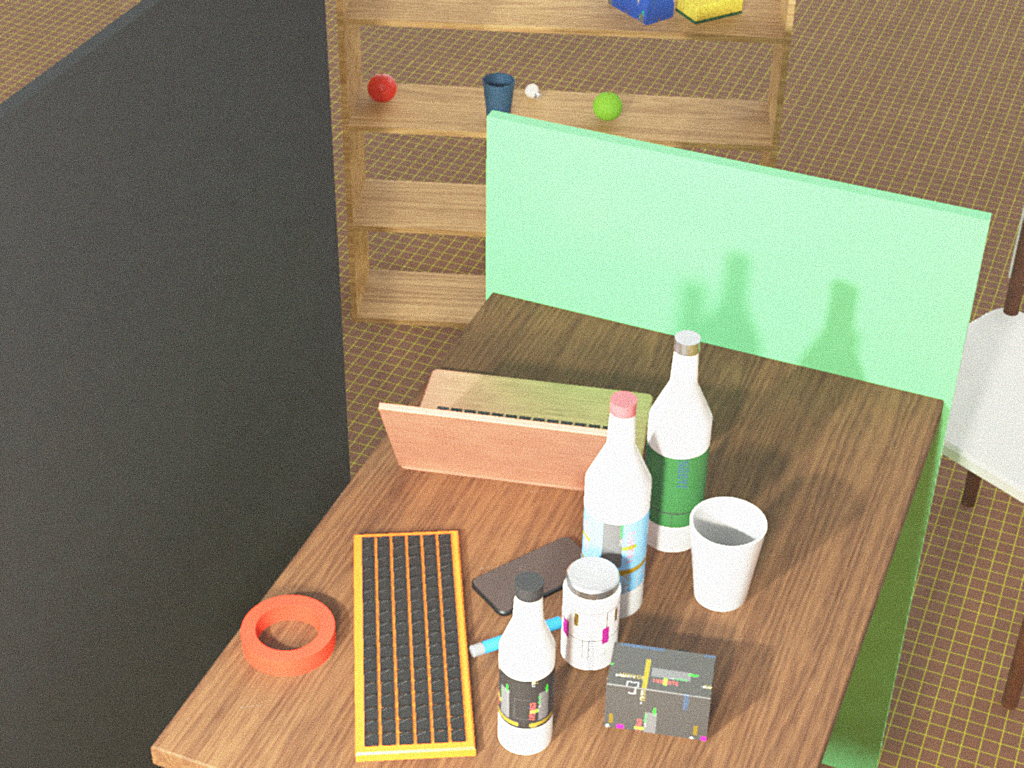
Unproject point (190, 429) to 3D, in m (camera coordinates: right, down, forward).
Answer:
(-0.444, 0.063, 2.432)

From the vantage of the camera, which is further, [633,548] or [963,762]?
[963,762]

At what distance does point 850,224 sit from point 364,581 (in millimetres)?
811

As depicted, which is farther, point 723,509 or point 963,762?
point 963,762

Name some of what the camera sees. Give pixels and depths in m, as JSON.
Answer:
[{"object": "laptop", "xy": [502, 437], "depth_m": 2.164}, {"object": "jar", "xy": [590, 613], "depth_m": 1.974}]

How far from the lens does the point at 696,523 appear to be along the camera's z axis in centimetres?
210.1

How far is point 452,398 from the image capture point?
242.6cm

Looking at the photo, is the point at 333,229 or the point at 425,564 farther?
the point at 333,229

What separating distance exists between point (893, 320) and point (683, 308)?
30.3cm

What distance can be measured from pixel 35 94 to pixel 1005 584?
2.129 metres

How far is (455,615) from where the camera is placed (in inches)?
81.89

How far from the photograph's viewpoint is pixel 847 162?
15.027 ft

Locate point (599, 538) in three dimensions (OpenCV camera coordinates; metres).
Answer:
(0.101, 0.178, 2.034)

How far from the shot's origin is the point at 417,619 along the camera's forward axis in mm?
2074

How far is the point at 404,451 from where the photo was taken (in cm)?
226.5

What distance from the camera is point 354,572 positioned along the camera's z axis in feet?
7.032

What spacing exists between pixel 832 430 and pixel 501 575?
54.2cm

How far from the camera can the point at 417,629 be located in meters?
2.061
